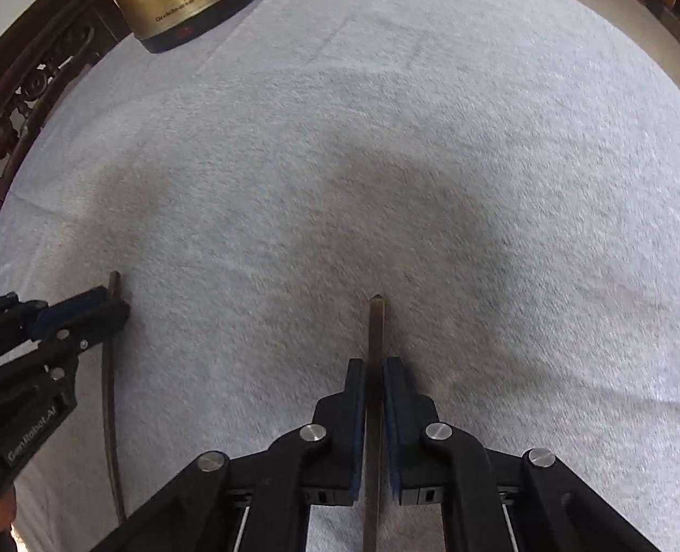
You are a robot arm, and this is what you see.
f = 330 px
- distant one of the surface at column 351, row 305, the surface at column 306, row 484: The surface at column 351, row 305
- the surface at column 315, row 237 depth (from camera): 0.145 m
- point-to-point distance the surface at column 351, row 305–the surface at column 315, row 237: 0.035 m
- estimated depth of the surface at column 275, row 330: 0.137 m
